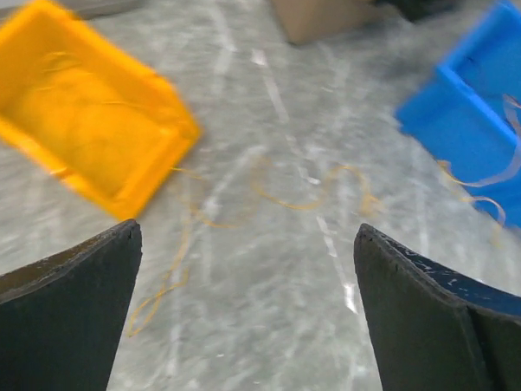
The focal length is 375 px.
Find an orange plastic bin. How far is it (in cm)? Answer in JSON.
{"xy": [27, 148], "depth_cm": 29.1}
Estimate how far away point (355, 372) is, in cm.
38.8
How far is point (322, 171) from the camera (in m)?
0.437
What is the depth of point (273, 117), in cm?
43.9
